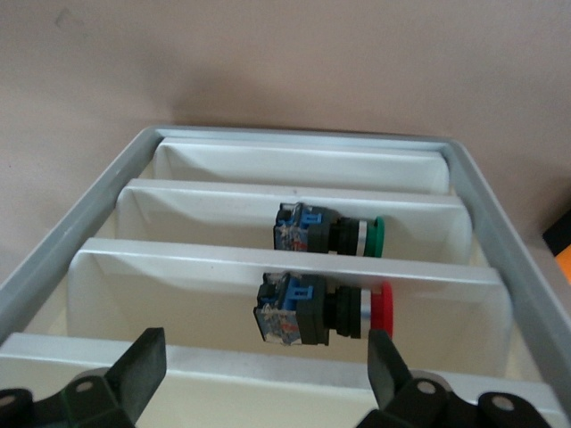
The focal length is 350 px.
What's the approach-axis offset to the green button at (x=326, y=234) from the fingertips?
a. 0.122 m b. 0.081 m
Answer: b
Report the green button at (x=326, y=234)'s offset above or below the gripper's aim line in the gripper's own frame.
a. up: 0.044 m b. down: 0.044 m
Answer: a
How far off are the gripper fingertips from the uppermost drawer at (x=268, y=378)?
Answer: 0.014 m.
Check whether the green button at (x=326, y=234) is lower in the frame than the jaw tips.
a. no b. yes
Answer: a
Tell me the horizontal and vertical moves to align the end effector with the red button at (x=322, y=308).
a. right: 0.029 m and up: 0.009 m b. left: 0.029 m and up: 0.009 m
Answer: a
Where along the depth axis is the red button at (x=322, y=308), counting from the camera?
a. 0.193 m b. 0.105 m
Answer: a
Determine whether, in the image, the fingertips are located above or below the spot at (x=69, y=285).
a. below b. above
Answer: a
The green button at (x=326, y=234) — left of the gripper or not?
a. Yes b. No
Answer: b
